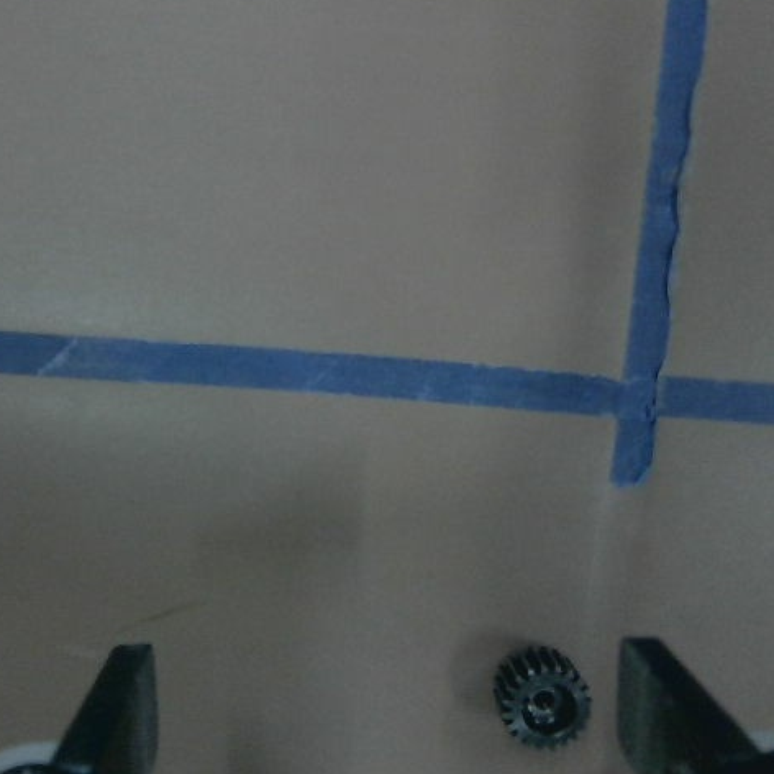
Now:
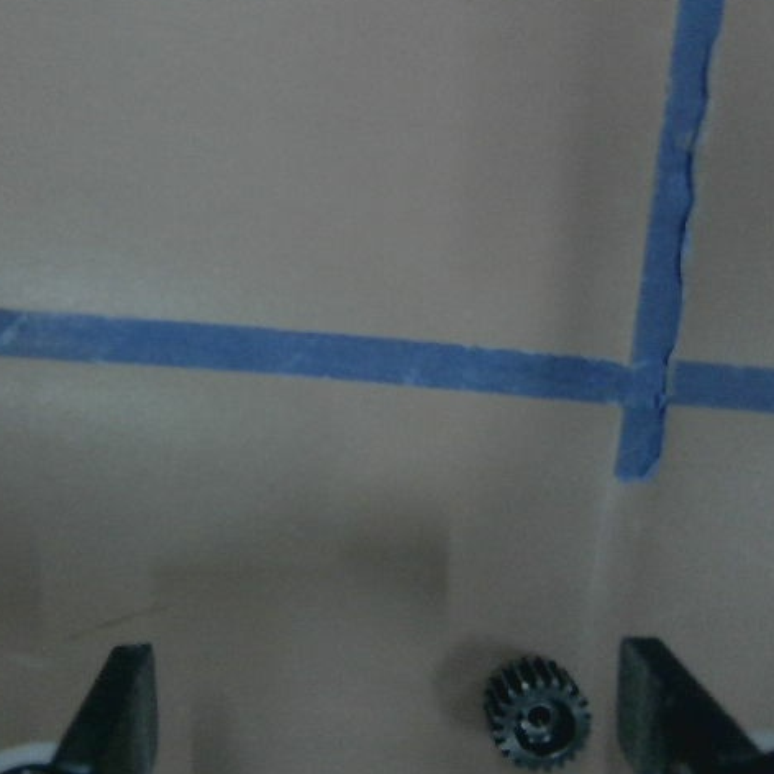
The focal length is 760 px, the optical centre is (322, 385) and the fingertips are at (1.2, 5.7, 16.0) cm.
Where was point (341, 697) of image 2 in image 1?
[365, 684]
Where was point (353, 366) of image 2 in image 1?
[371, 383]
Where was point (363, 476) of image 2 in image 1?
[381, 483]
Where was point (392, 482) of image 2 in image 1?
[408, 489]
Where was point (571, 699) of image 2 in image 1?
[573, 684]
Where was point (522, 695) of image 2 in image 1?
[528, 680]
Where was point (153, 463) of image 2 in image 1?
[191, 472]
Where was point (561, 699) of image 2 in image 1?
[564, 684]
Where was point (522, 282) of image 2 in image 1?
[524, 307]
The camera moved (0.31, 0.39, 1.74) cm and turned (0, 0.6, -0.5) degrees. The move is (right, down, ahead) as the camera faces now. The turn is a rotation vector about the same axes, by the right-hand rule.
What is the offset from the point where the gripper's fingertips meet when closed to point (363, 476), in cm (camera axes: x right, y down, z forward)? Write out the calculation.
In image 1: (381, 483)
Lens distortion: small
Without the rotation = (381, 483) rotated by (0, -0.6, 0.5) degrees = (372, 483)
Parallax in x = 372 − 363 = 9 px, too small to triangulate
Depth ≈ 16.8 cm
Right of the camera = (x − centre x) × depth / focal length = (363 − 322) × 16.8 / 760 = 0.9 cm
Down from the camera = (y − centre y) × depth / focal length = (476 − 385) × 16.8 / 760 = 2.0 cm
Offset = (right, down, depth) − fingertips = (0.9, 2.0, 16.8) − (1.2, 5.7, 16.0) = (-0.3, -3.7, 0.8) cm
Would closing now pinch that exact spot? no
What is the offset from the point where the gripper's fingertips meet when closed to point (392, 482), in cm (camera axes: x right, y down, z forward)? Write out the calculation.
In image 1: (408, 489)
Lens distortion: small
Without the rotation = (408, 489) rotated by (0, -0.6, 0.5) degrees = (399, 490)
Parallax in y = 490 − 482 = 8 px, too small to triangulate
Depth ≈ 16.8 cm
Right of the camera = (x − centre x) × depth / focal length = (392 − 322) × 16.8 / 760 = 1.5 cm
Down from the camera = (y − centre y) × depth / focal length = (482 − 385) × 16.8 / 760 = 2.1 cm
Offset = (right, down, depth) − fingertips = (1.5, 2.1, 16.8) − (1.2, 5.7, 16.0) = (0.3, -3.6, 0.8) cm
Would closing now pinch that exact spot? no
